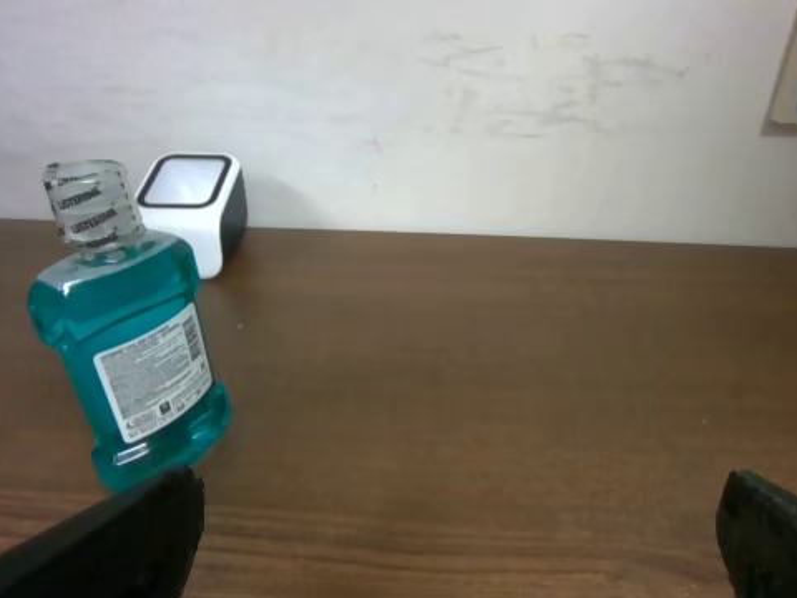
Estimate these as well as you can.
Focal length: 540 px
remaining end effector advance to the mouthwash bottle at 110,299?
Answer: 151mm
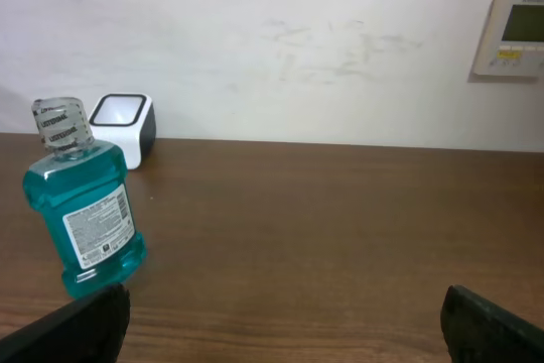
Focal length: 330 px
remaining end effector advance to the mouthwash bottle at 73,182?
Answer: 151mm
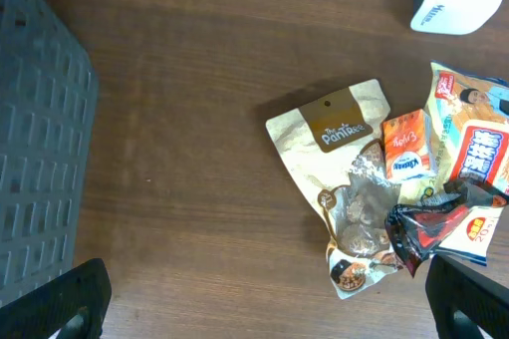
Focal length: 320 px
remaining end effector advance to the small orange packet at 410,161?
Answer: 245mm
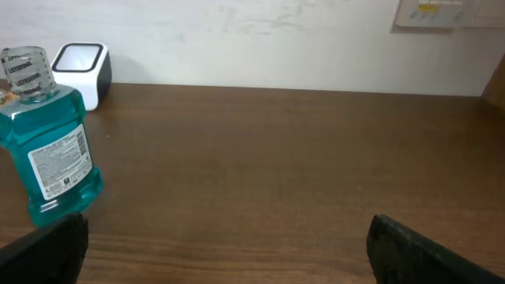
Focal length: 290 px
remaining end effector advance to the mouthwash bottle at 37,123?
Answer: 150mm
